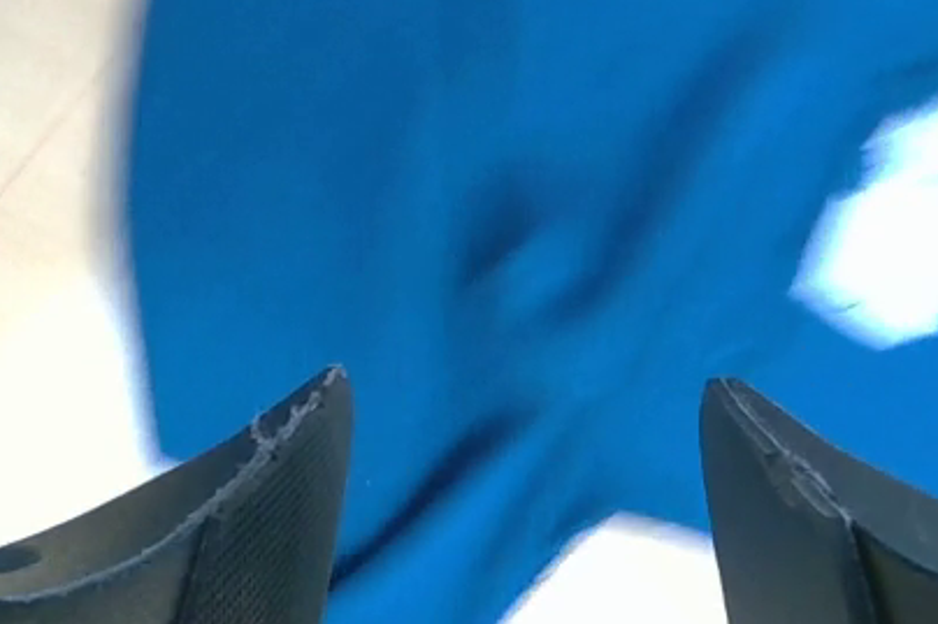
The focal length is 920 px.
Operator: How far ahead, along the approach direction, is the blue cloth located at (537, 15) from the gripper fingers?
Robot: To be level with the blue cloth located at (537, 15), the gripper must still advance 6.3 in.
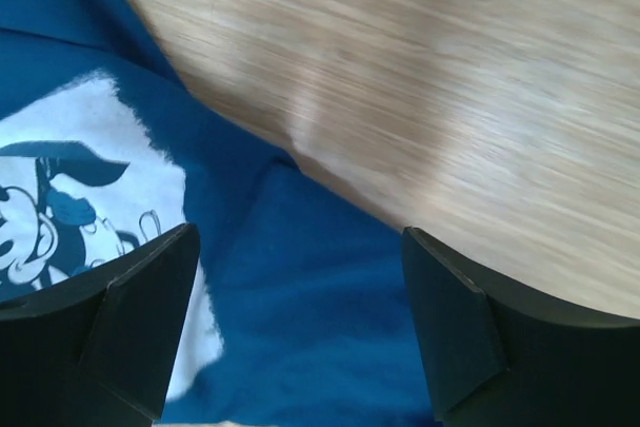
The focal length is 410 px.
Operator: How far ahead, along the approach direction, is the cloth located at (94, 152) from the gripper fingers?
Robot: To be level with the cloth located at (94, 152), the gripper must still advance 1.4 in.
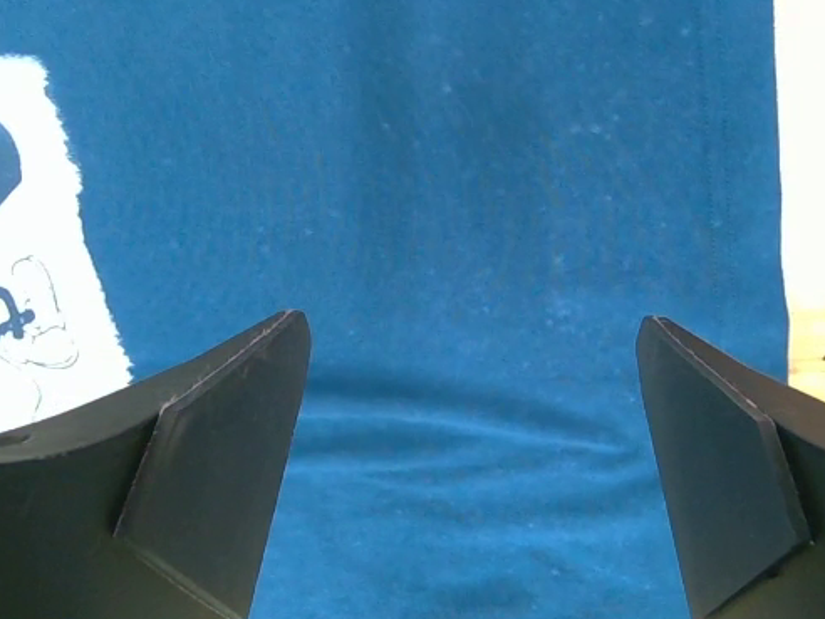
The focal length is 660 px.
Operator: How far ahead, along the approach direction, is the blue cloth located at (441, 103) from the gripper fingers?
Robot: To be level with the blue cloth located at (441, 103), the gripper must still advance 4.6 in.
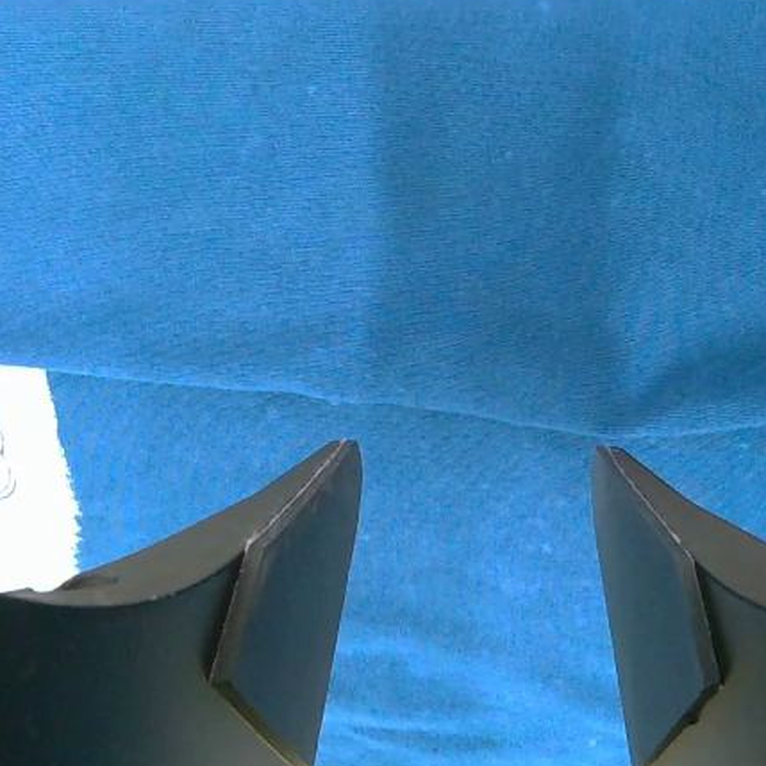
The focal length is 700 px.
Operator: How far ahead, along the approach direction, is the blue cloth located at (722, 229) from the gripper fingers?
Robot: To be level with the blue cloth located at (722, 229), the gripper must still advance 2.2 in.
